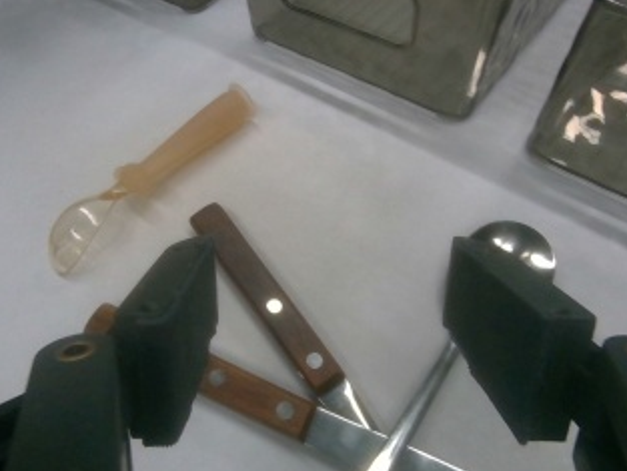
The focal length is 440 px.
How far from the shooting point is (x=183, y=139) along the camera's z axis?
217 mm

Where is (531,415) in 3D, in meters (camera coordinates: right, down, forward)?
(0.036, 0.029, 0.072)

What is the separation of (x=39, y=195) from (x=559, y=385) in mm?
241

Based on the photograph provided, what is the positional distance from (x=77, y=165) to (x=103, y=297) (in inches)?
3.42

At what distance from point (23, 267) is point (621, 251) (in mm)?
265

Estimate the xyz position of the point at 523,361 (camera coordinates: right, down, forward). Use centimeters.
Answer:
(3.5, 2.1, 7.4)

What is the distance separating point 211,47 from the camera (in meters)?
0.28

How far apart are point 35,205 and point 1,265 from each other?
0.04m

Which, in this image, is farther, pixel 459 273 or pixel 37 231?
pixel 37 231

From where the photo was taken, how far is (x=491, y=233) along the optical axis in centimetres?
17.6

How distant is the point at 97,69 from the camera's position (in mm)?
275

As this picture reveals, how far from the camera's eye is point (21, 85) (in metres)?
0.27

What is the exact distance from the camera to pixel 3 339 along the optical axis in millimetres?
178

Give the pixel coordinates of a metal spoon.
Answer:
(513, 243)

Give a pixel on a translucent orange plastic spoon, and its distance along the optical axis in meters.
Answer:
(159, 167), 0.211 meters

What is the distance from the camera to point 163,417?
0.225ft

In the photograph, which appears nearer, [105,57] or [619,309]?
[619,309]

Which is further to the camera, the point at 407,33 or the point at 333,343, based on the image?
the point at 407,33

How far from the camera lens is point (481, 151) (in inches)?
8.66
